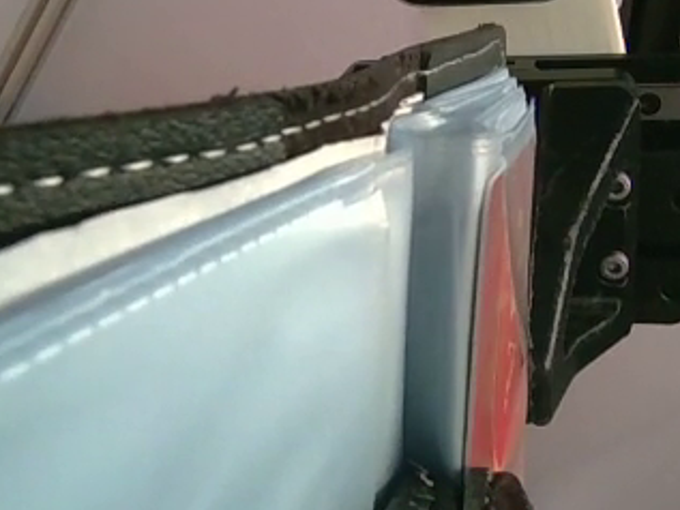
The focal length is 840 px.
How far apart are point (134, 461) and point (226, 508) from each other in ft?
0.041

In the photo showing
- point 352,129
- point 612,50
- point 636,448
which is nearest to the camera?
point 352,129

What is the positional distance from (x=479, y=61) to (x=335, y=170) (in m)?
0.049

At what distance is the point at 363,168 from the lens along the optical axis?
85 millimetres

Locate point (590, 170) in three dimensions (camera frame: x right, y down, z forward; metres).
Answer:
(0.052, -0.018, 0.170)

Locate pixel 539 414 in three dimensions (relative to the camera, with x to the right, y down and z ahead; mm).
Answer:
(36, 29, 150)

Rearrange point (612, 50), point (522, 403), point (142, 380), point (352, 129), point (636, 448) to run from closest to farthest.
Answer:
point (142, 380), point (352, 129), point (522, 403), point (612, 50), point (636, 448)

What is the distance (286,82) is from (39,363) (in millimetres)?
801

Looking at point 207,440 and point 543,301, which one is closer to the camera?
point 207,440

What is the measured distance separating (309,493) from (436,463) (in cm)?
2.1

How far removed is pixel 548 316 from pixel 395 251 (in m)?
0.067

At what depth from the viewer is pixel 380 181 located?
8.8 centimetres

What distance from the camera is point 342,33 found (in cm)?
80.7

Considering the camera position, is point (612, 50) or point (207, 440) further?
point (612, 50)

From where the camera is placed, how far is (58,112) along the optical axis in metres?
0.931

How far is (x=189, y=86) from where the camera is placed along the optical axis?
2.864 feet

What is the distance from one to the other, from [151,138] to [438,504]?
49 mm

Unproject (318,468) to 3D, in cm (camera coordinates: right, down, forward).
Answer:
(-0.2, 2.1, 8.4)

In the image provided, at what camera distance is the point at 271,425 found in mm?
77

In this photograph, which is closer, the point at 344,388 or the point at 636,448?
the point at 344,388

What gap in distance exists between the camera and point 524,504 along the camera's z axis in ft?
0.270

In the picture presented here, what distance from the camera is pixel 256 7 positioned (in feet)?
2.725

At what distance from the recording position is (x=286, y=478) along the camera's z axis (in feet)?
0.263
